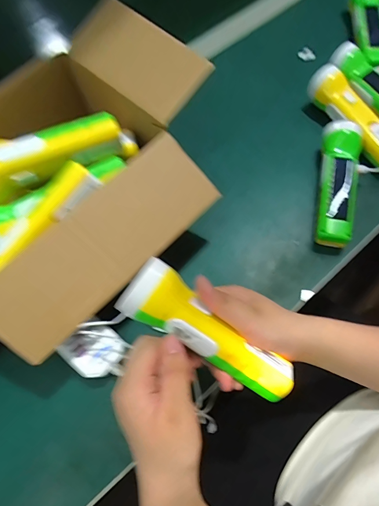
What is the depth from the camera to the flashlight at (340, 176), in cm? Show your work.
Edge pixels: (344, 120), (333, 248)
True size across the view ≈ 17.4 cm
Size in pixels = √((344 - 333)² + (248 - 120)²) = 128 px
Focal length ≈ 330 px
Distance = focal length · true size / size in pixels = 330 · 17.4 / 128 = 44.9 cm
